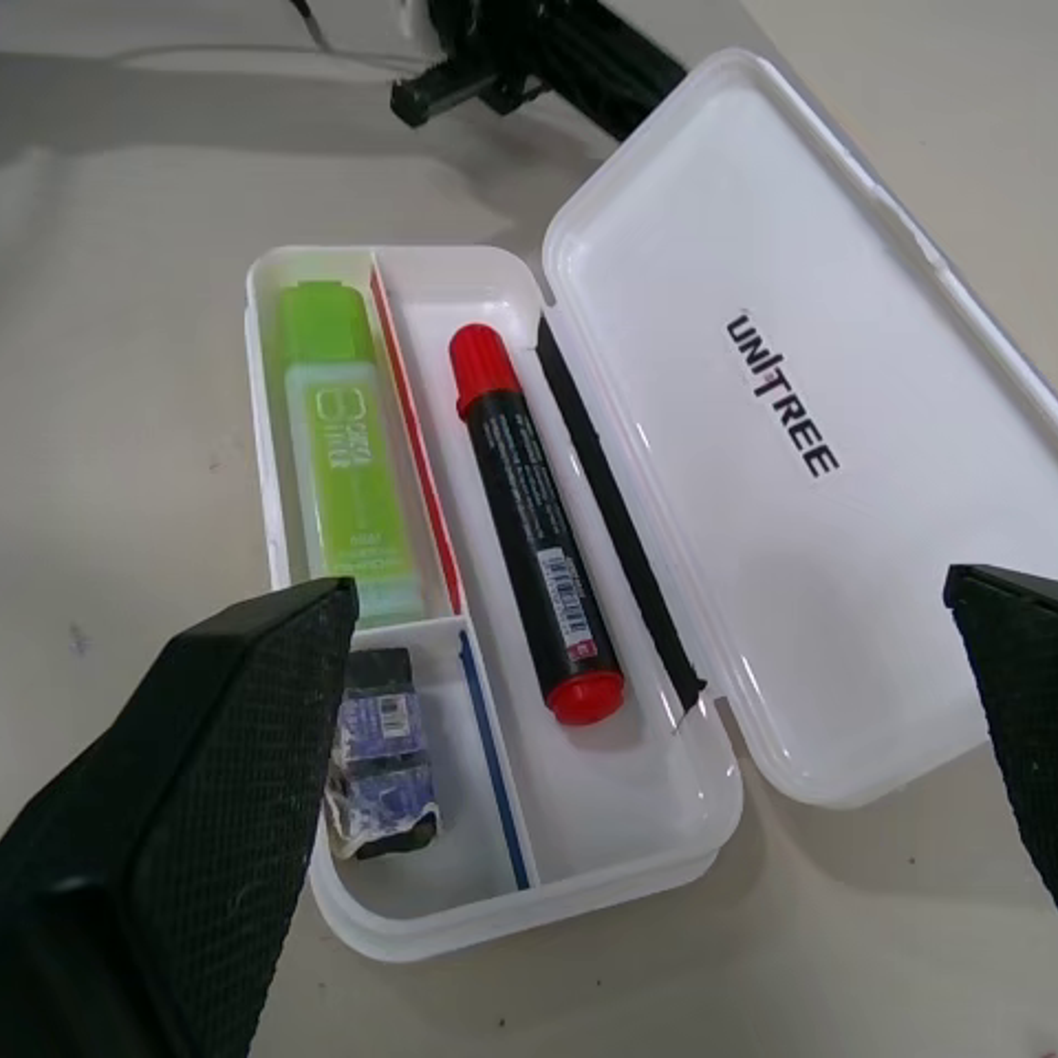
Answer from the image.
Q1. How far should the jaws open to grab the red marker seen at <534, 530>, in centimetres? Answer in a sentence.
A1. The red marker seen at <534, 530> is roughly 1.8 centimetres across.

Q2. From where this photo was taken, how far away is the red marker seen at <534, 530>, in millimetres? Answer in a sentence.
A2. The z-distance from the camera to the red marker seen at <534, 530> is 221 millimetres.

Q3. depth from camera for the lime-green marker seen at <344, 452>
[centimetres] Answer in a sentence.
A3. Measured from the camera, the lime-green marker seen at <344, 452> is 22.7 centimetres away.

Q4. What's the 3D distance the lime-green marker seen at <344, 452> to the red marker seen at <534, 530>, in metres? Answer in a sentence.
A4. The estimated distance from the red marker seen at <534, 530> to the lime-green marker seen at <344, 452> is 0.054 metres.

